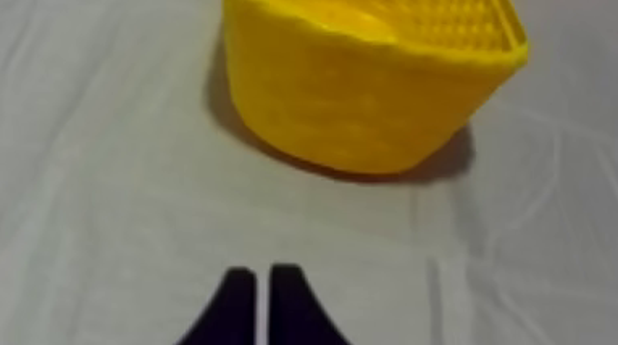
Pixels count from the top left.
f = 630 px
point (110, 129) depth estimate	36 cm
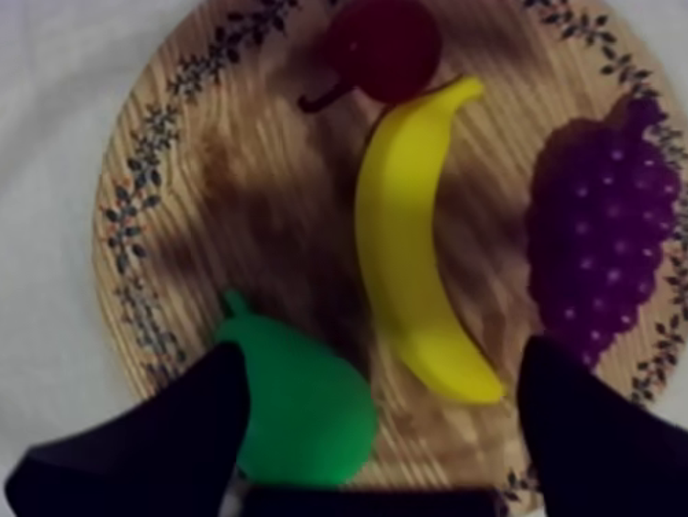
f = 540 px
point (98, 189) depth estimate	22 cm
